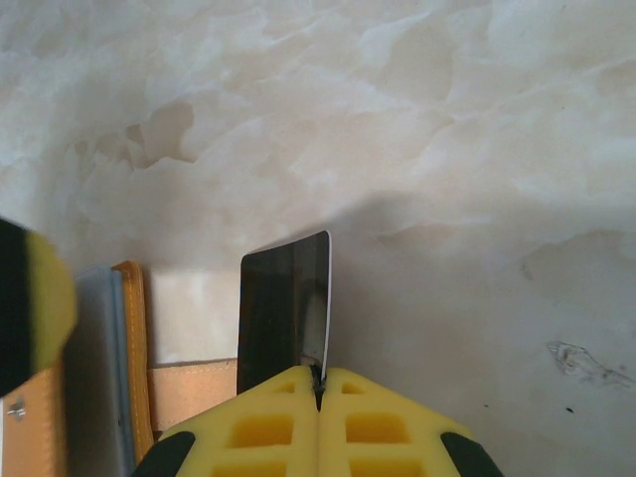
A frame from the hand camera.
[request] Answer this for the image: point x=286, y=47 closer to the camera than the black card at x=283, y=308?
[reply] no
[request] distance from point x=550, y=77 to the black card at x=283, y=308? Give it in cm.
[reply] About 9.3 centimeters, straight-line.
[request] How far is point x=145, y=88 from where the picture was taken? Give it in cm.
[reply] Depth: 16.8 centimeters.
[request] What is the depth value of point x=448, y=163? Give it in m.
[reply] Roughly 0.107 meters from the viewpoint.
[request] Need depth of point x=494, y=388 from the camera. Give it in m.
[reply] I'd say 0.095 meters.
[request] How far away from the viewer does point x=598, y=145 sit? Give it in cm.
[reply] Point x=598, y=145 sits about 9.2 centimeters away.
